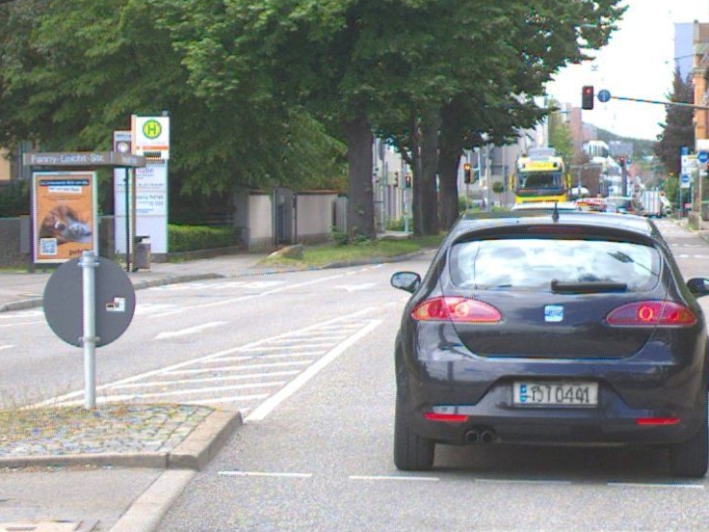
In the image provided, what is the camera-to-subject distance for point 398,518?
15925mm

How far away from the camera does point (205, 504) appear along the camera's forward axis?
1610cm

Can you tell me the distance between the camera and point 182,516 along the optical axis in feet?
50.3

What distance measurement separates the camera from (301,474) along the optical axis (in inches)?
711

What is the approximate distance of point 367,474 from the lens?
717 inches

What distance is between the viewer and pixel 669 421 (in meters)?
17.0

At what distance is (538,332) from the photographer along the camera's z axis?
56.0 feet

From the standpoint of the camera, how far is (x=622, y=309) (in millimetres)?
17022
